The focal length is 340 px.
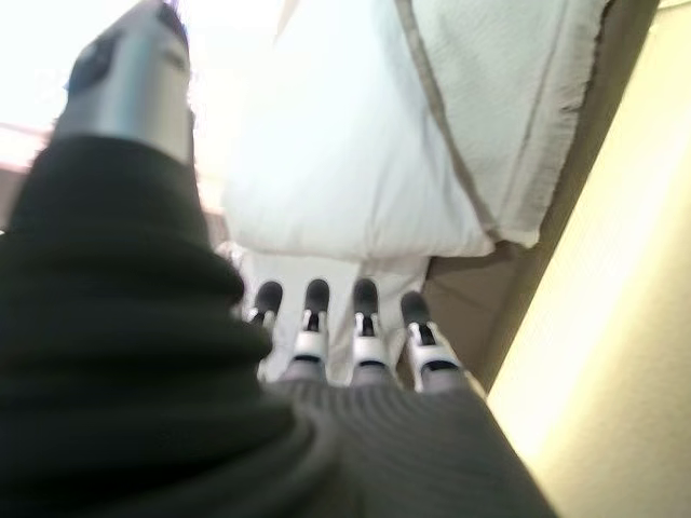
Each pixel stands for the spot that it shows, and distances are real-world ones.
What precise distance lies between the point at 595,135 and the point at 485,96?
178 mm

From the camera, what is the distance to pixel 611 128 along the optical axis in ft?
1.839

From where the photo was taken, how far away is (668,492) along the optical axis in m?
0.510

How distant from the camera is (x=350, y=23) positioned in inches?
28.74

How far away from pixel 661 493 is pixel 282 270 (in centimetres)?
84.4

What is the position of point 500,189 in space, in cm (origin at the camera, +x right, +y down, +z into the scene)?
(29.8, -8.1, 57.2)

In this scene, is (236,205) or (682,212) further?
(236,205)

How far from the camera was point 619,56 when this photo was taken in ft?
1.753

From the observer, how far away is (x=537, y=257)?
576 mm

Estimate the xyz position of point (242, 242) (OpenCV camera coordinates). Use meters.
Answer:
(-0.250, 0.013, 1.087)

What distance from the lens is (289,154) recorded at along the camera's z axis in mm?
854

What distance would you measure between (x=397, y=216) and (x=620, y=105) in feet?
1.266

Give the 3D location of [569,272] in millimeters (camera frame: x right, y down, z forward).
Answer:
(441, 61, 616)

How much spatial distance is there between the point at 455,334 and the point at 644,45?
1.805 ft

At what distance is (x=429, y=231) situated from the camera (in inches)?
21.92

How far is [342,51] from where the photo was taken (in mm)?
728

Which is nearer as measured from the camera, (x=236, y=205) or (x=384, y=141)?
(x=384, y=141)

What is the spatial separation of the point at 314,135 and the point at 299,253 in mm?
273

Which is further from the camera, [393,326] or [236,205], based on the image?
[236,205]

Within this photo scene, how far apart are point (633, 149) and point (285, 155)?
0.684 m

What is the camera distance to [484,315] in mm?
613
